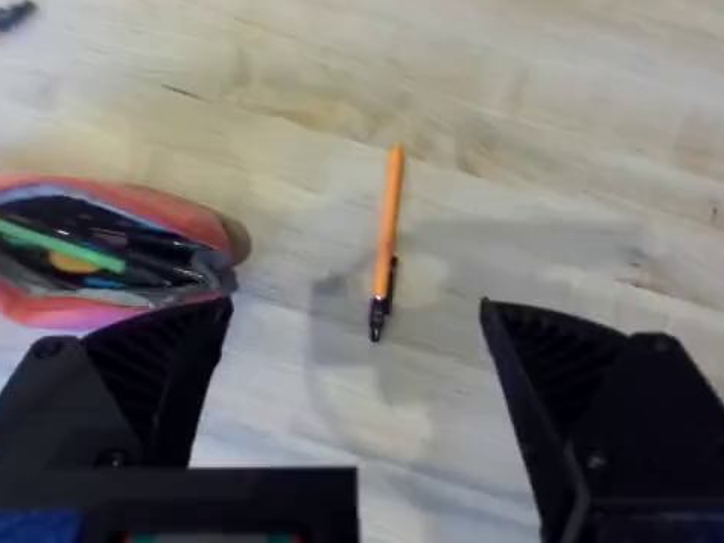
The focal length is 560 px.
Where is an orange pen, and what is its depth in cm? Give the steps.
Pixel: (385, 262)
Edge pixels: (377, 341), (400, 145)
Span in the image = sqrt((400 - 377)^2 + (341 - 145)^2) = 197 px
Actual span ≈ 14.6 cm
Depth = focal length * actual span / span in the image = 560 * 14.6 / 197 = 41.5 cm
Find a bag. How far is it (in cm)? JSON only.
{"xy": [75, 251], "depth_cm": 38.3}
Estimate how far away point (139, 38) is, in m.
0.426
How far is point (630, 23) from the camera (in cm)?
40.6
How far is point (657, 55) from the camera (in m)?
0.405
